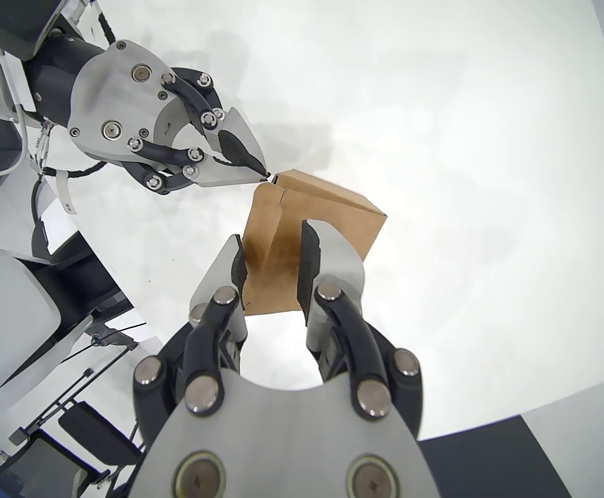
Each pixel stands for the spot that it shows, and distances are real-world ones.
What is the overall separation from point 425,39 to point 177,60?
22.5 cm

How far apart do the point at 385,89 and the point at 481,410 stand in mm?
426

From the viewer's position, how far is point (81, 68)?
4.81 inches

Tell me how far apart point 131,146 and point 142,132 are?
1.2 cm

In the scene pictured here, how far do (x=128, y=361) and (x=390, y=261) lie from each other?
1789 millimetres

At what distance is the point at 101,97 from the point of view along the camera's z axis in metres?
0.126

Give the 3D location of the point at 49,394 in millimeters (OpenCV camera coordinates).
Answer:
(-1926, 1234, 1632)

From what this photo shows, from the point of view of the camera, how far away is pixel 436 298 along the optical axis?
0.247m

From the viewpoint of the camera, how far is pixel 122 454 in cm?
99.3

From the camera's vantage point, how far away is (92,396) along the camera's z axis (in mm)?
1584

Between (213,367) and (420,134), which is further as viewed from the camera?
(420,134)

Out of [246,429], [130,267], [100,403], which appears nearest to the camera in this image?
[246,429]

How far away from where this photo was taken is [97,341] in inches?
32.90

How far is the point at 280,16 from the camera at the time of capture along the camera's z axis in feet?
0.610

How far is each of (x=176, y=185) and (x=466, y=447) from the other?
521mm

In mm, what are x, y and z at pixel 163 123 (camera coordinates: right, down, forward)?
(-83, -76, 145)

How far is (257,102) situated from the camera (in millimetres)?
212

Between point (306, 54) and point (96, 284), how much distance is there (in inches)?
32.02

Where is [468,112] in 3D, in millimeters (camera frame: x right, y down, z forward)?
(158, -113, 188)

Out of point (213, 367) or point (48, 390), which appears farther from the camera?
point (48, 390)

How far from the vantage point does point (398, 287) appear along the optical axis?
0.822 feet

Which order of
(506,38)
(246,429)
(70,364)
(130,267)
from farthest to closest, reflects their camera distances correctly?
(70,364) → (130,267) → (506,38) → (246,429)
